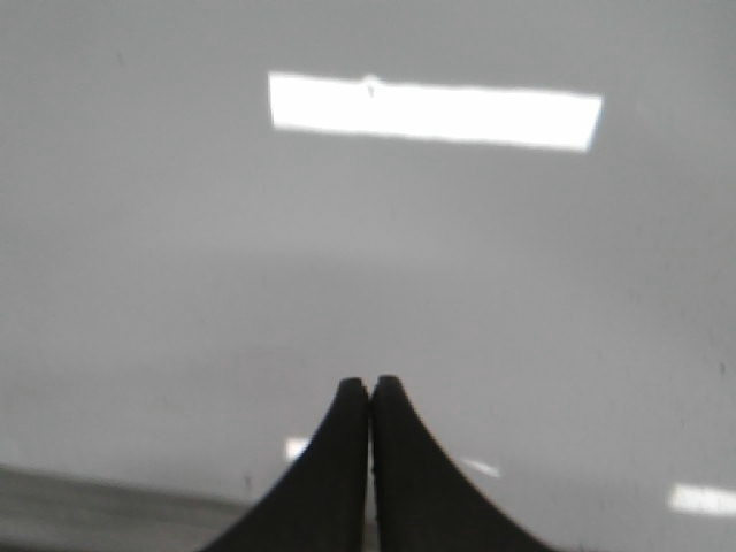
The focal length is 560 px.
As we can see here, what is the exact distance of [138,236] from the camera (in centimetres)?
18.5

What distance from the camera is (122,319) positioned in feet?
0.599

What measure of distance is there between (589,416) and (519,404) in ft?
0.071

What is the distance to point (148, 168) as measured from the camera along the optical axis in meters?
0.187

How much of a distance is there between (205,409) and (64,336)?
5.1 cm

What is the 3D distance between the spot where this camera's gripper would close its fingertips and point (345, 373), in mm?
64

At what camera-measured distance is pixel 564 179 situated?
188 millimetres

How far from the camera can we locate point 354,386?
0.107 m

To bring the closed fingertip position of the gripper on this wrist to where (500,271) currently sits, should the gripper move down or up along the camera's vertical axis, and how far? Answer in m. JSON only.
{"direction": "up", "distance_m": 0.029}

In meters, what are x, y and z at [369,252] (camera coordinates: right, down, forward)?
(-0.001, -0.004, 0.184)

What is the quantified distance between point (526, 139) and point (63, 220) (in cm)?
15.6

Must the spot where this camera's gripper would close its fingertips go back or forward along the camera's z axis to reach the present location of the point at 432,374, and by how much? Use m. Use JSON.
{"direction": "forward", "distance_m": 0.062}

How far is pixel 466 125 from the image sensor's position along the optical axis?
0.625 feet

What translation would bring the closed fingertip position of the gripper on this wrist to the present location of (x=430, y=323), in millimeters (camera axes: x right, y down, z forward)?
(18, -13, 64)

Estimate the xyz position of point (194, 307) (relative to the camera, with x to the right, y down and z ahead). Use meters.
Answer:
(-0.057, 0.014, 0.183)

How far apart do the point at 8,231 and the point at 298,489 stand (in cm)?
16.2

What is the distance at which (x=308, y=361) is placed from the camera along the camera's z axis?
181 mm

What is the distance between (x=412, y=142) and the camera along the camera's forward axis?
189mm

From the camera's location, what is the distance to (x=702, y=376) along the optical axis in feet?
0.583

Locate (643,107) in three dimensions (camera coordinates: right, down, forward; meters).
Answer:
(0.091, -0.053, 0.191)

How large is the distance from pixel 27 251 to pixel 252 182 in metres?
0.077

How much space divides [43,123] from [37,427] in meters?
0.099
